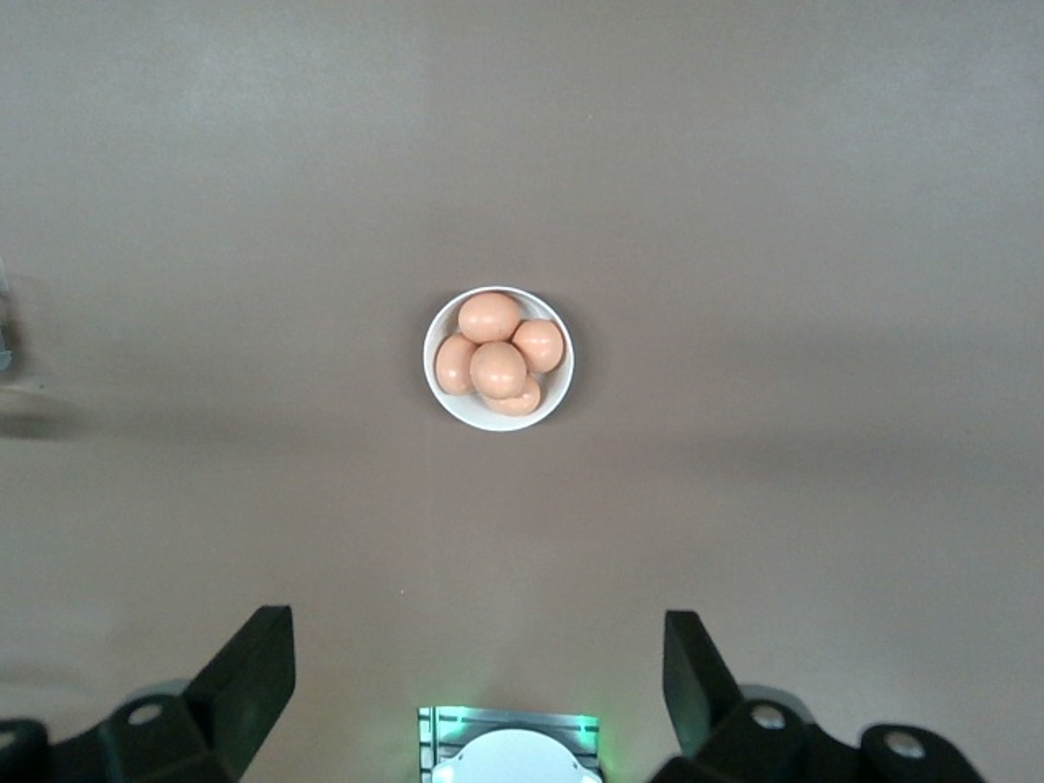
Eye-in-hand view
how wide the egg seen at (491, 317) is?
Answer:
About 1.9 inches
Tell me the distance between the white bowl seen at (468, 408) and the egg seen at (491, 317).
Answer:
About 3.2 inches
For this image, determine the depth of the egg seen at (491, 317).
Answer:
About 19.1 inches
